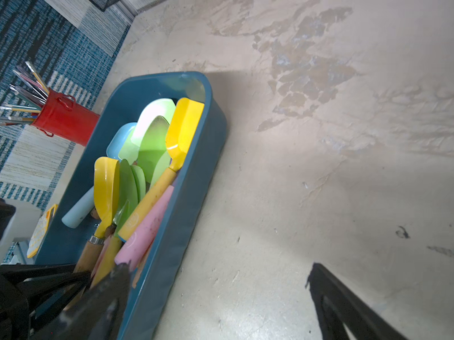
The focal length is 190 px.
Q: Is the pink handle at [129, 255] lost if only the right half of the frame is kept?
A: yes
Q: Nudging the yellow shovel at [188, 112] sideways with fingers on its right side in the camera's view: toward the gripper or away from the gripper?
A: away from the gripper
Q: To get the pink handle at [129, 255] more centred, should the arm rotate the camera a bit right?
A: no
Q: Sideways bump of the yellow shovel with the gripper: trailing edge is left or right, camera view?
A: right
Q: Taking x to grow rightward, would the offset dx = x_centre - x_object for the wooden handle at [156, 191] be positive or negative?
A: positive
Q: With a dark bar growing down from the image's top, would the yellow shovel stay uncovered longer than the wooden handle at [156, 191]?
A: no
